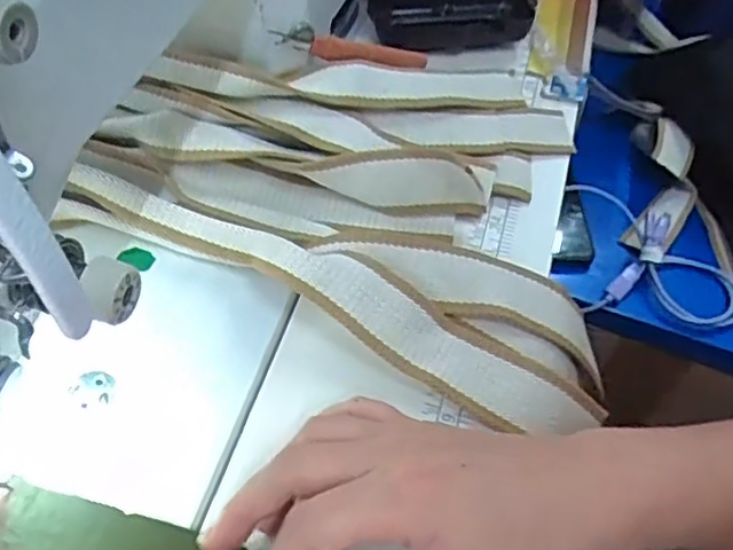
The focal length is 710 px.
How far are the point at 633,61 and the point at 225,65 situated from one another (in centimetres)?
53.6

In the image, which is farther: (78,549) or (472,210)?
(472,210)

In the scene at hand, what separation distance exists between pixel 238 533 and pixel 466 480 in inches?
3.58

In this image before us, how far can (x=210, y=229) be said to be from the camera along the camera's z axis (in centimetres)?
36.7

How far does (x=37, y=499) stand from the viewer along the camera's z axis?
29.3 cm

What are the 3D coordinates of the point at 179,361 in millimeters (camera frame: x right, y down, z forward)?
(-98, 45, 369)

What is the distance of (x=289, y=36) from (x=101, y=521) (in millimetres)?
271

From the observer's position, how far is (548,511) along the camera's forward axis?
0.815 ft

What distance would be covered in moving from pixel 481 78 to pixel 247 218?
0.189 m

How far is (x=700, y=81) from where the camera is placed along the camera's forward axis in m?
0.658

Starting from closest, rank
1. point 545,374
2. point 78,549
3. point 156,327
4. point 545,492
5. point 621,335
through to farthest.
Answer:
point 545,492
point 78,549
point 545,374
point 156,327
point 621,335

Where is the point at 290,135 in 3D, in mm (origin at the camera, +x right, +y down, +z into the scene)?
(-43, -78, 396)

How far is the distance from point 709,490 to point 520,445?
2.86 inches

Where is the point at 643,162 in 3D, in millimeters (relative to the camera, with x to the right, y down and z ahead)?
(258, -106, 677)

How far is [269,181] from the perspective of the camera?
40.4cm

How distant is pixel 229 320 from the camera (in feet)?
1.200

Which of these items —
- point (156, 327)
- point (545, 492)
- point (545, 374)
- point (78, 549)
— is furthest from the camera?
point (156, 327)

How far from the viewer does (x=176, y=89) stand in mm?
400

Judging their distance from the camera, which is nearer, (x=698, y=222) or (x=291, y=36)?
(x=291, y=36)

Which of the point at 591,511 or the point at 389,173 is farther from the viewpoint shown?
the point at 389,173

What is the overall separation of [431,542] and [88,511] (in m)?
0.146

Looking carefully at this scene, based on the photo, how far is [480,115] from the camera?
0.444 meters

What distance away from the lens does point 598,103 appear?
27.14 inches
